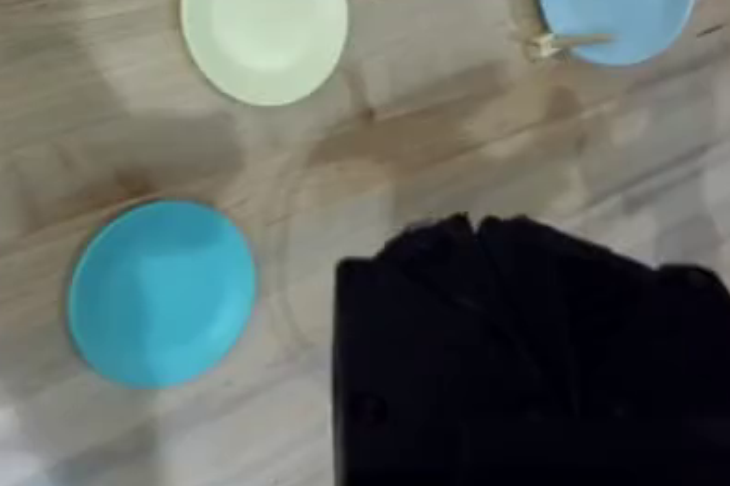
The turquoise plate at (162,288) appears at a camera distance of 41.3cm.
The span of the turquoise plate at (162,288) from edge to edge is 11.4cm.
